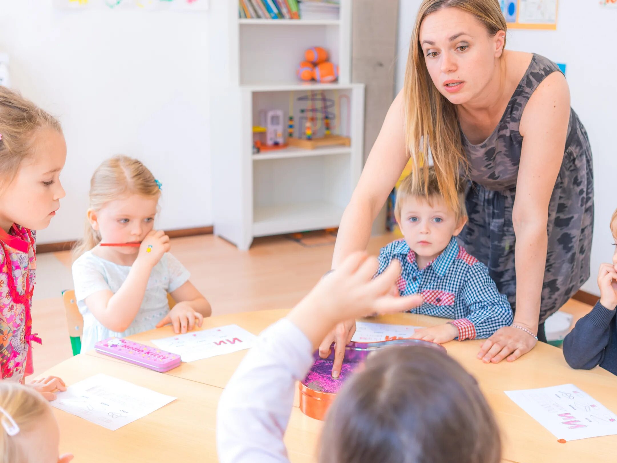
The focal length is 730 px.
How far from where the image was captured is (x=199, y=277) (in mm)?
3927

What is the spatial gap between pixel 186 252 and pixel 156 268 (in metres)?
2.49

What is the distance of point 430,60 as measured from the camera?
158 cm

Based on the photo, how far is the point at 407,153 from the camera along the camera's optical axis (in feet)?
5.63

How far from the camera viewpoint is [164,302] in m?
1.94

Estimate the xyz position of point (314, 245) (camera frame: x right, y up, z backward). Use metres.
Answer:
(0.04, -0.09, -4.59)

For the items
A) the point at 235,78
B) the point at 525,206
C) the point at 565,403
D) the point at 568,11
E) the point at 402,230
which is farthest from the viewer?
the point at 235,78

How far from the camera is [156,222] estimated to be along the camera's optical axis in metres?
4.53

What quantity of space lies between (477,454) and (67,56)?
3969 mm

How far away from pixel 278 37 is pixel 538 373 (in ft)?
11.8

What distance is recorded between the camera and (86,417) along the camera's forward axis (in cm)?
125

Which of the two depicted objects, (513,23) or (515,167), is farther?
(513,23)

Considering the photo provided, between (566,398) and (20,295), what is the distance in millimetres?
1059

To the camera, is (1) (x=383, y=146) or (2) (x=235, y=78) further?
(2) (x=235, y=78)

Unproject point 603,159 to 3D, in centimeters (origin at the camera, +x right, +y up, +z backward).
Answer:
(139, 34, -340)

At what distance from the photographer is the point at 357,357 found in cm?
129

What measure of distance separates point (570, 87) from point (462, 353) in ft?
8.08

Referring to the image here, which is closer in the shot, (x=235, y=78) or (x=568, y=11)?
(x=568, y=11)

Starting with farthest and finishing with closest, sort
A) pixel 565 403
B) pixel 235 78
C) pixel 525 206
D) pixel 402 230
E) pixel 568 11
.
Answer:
pixel 235 78 > pixel 568 11 > pixel 402 230 > pixel 525 206 > pixel 565 403

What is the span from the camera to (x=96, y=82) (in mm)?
4233

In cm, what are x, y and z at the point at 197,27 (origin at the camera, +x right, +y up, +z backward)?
(-67, 123, -445)

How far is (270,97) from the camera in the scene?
4.68m

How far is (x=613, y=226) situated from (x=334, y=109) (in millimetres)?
3386
